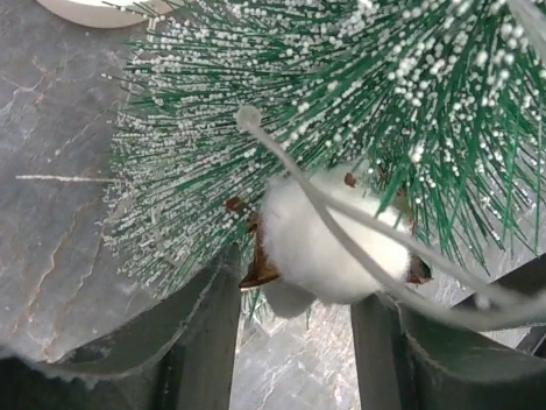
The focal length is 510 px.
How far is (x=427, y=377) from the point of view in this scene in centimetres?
6.3

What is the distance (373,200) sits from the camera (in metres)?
0.134

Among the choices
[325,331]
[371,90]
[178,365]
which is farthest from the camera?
[325,331]

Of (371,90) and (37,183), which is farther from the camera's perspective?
(37,183)

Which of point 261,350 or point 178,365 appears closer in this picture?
point 178,365

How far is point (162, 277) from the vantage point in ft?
1.101

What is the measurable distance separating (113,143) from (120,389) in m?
0.309

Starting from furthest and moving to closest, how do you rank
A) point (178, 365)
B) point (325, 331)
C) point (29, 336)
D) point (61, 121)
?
point (325, 331)
point (61, 121)
point (29, 336)
point (178, 365)

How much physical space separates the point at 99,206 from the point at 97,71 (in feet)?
0.303

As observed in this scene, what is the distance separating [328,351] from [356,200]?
25.4cm

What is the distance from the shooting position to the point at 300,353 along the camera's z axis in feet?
1.167

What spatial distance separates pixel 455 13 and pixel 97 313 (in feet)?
0.924

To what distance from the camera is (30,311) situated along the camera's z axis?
31.0cm

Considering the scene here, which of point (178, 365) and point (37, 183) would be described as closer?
point (178, 365)

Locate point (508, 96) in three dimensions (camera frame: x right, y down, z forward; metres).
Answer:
(0.058, -0.027, 0.120)

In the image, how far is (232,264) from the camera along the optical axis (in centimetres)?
12.7

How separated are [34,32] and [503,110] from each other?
316 millimetres

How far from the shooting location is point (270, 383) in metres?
0.346

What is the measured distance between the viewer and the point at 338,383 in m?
0.361

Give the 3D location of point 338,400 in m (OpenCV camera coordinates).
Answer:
(0.047, 0.138, 0.359)

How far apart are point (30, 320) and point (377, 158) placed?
0.845 ft

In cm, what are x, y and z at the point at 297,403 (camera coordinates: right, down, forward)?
(1.7, 13.7, 34.9)

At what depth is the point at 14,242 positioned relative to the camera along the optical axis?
313 mm
